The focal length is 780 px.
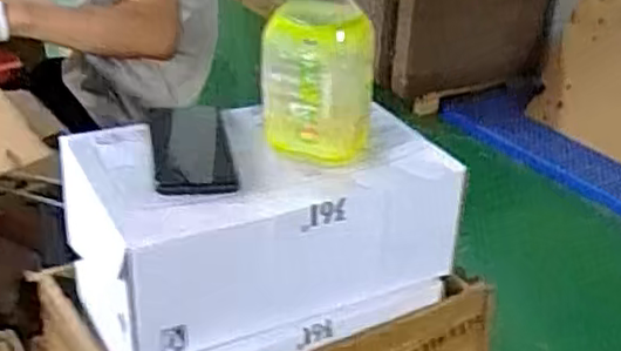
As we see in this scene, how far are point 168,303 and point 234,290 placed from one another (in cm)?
5.9

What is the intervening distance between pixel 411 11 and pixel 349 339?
1.844 meters

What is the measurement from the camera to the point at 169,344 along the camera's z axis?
0.680 meters

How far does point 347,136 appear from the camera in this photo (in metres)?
0.744

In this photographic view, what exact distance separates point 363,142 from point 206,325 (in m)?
0.225

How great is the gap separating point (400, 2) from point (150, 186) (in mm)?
1747

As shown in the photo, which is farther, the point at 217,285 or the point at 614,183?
the point at 614,183

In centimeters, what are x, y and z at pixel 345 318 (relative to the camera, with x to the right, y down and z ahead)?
(3.3, 13.5, 74.0)

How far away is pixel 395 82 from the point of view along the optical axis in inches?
101.92

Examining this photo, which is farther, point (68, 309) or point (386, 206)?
point (68, 309)

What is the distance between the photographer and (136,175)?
74.0cm

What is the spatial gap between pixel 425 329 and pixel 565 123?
2137mm

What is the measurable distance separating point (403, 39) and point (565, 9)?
647mm

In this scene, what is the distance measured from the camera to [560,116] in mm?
2720

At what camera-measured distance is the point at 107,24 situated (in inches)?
43.41

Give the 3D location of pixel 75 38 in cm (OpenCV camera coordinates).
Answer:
(-34.5, -20.1, 116.0)

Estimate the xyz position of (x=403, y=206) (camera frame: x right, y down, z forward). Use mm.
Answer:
(89, 29, 746)

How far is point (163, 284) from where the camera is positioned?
2.134 ft

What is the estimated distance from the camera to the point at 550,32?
107.54 inches

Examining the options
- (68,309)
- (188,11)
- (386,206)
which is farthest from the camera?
(188,11)

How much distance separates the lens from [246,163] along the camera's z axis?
81.3cm

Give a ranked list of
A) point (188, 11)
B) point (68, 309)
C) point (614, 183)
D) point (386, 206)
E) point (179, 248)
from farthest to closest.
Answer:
1. point (614, 183)
2. point (188, 11)
3. point (68, 309)
4. point (386, 206)
5. point (179, 248)
